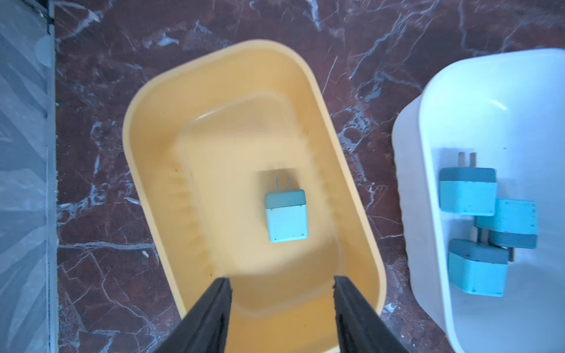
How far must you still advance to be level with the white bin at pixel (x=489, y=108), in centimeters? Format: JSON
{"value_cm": 17.0}

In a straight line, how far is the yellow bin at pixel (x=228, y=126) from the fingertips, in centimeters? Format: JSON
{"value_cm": 17.2}

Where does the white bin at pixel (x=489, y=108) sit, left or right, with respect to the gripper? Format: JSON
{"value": "right"}

